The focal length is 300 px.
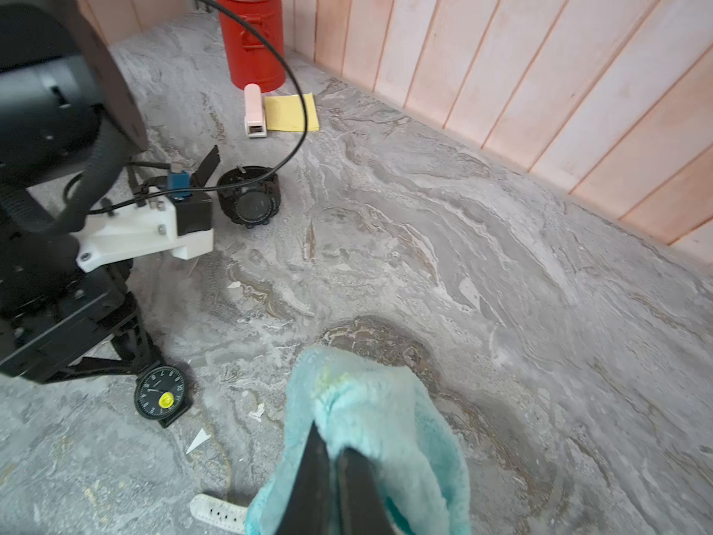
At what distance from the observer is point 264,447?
241 millimetres

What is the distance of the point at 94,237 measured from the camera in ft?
0.543

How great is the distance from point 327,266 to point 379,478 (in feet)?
0.868

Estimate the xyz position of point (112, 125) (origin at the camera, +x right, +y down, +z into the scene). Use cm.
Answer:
(-10.7, -5.8, 12.2)

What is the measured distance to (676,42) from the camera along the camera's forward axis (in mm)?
334

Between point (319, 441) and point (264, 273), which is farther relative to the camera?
point (264, 273)

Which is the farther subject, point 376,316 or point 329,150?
point 329,150

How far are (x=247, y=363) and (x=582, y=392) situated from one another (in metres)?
0.320

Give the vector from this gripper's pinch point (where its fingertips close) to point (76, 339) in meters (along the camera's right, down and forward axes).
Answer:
(-0.161, -0.011, 0.067)

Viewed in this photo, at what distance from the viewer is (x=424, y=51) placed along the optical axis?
18.22 inches

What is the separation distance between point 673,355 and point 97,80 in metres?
0.514

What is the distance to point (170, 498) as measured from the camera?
21.5 cm

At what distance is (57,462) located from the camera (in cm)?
21.4

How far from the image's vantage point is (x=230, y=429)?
0.243m

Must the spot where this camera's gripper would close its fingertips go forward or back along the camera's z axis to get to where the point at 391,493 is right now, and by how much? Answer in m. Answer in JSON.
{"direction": "back", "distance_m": 0.018}

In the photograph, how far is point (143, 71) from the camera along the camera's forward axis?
0.464 meters

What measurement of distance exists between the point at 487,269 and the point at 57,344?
380 millimetres

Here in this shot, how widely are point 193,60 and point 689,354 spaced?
77.4cm

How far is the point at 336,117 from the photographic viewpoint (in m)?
0.465

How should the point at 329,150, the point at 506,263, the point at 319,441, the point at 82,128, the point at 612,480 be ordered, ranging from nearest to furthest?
the point at 319,441, the point at 82,128, the point at 612,480, the point at 506,263, the point at 329,150

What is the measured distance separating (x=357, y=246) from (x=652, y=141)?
379 millimetres

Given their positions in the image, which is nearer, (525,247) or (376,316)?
(376,316)

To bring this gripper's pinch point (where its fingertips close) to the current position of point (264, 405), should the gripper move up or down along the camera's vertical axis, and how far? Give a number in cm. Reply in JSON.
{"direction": "down", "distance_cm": 6.2}

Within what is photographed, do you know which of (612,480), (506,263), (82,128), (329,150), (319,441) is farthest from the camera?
(329,150)

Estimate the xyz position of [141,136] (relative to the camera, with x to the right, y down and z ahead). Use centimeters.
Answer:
(-10.6, -6.0, 13.9)

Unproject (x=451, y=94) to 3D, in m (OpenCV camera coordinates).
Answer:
(0.147, -0.254, 0.478)

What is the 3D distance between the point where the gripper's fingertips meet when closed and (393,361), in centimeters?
20.3
